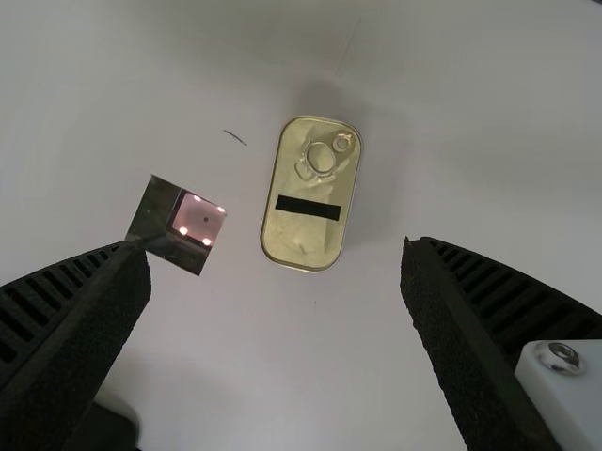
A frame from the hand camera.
<question>Compute the depth of point (546, 38) in camera coordinates. In cm, please. Just the number.</question>
<answer>27.1</answer>
<question>Report the point-to-point distance between point (556, 387) and point (547, 237). In cm, please. Just the number.</question>
<answer>26.7</answer>
<question>I want to know how far point (547, 237) is from the camera. In cm, please. Just the number.</question>
<answer>27.8</answer>
